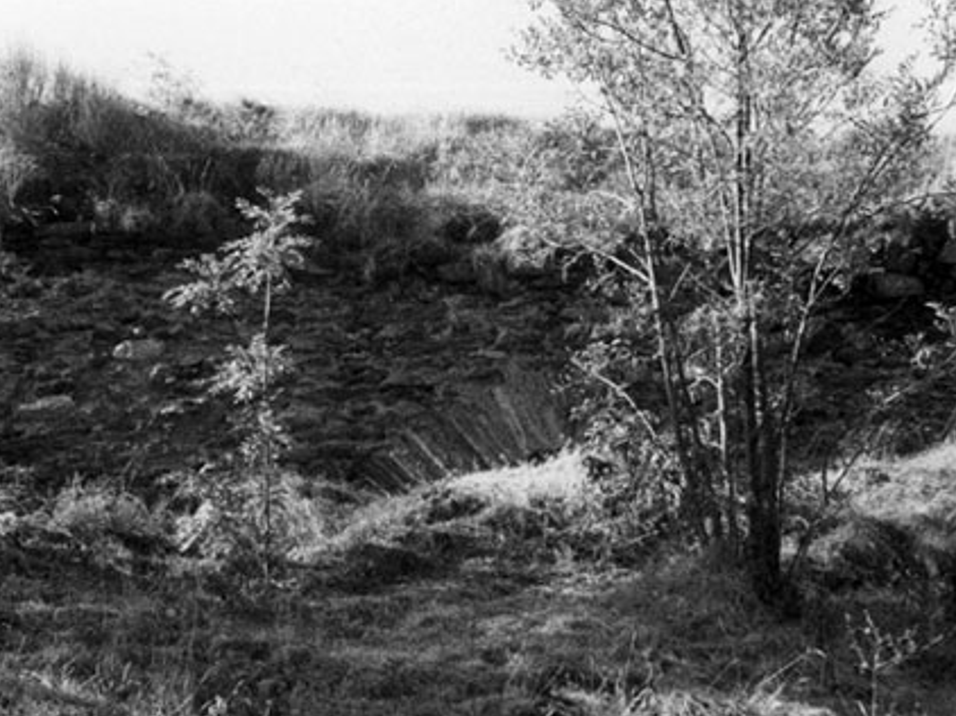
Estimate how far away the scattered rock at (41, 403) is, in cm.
851.6
